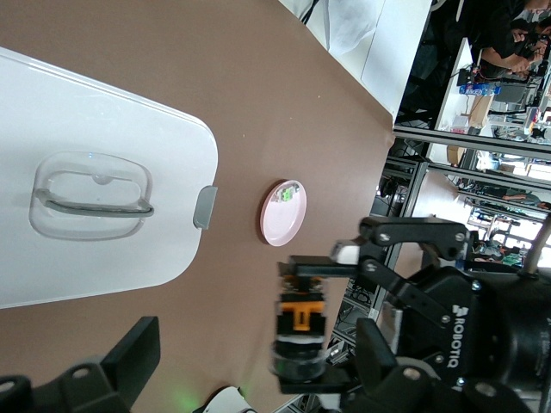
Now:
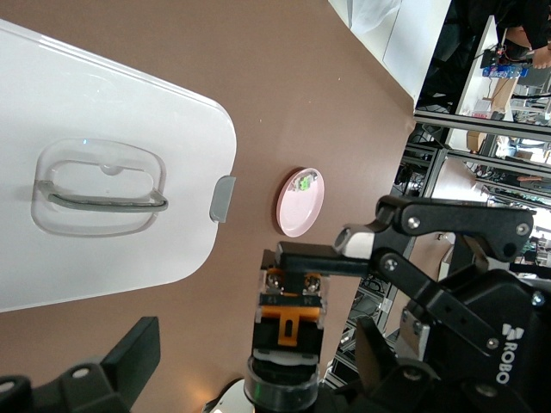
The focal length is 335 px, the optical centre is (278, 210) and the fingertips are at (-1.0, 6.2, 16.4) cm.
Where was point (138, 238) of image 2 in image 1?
[127, 242]
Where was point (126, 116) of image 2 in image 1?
[116, 132]
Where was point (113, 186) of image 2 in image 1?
[103, 194]
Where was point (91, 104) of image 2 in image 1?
[85, 121]
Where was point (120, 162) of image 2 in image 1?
[110, 172]
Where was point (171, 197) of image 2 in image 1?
[157, 205]
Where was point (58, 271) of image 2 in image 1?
[52, 271]
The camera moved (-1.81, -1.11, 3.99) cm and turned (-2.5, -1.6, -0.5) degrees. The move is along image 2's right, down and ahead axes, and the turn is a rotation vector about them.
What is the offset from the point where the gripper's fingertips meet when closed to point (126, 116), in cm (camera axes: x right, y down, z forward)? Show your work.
Same point in image 1: (116, 132)
Lens distortion: small
With the camera's turn undone = (116, 132) rotated by (2.5, 1.6, 0.5) degrees = (126, 116)
Parallax in x = 126 − 126 = 0 px, too small to triangulate
Depth ≈ 32.1 cm
Right of the camera = (x − centre x) × depth ÷ focal length = (126 − 278) × 32.1 ÷ 335 = -14.6 cm
Down from the camera = (y − centre y) × depth ÷ focal length = (116 − 210) × 32.1 ÷ 335 = -9.0 cm
Offset = (right, down, depth) − fingertips = (-14.6, -9.0, 32.1) − (-1.0, 6.2, 16.4) = (-13.6, -15.2, 15.7) cm
If I closed now, would that point be between the fingertips? no
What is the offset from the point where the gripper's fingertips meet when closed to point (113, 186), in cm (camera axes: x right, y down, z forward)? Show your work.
Same point in image 1: (103, 194)
Lens distortion: small
With the camera's turn undone = (103, 194) rotated by (2.5, 1.6, 0.5) degrees = (114, 178)
Parallax in y = 178 − 186 = -8 px, too small to triangulate
Depth ≈ 33.3 cm
Right of the camera ≈ -16.6 cm
Down from the camera ≈ -2.4 cm
Offset = (right, down, depth) − fingertips = (-16.6, -2.4, 33.3) − (-1.0, 6.2, 16.4) = (-15.6, -8.6, 16.9) cm
If I closed now, would that point be between the fingertips? no
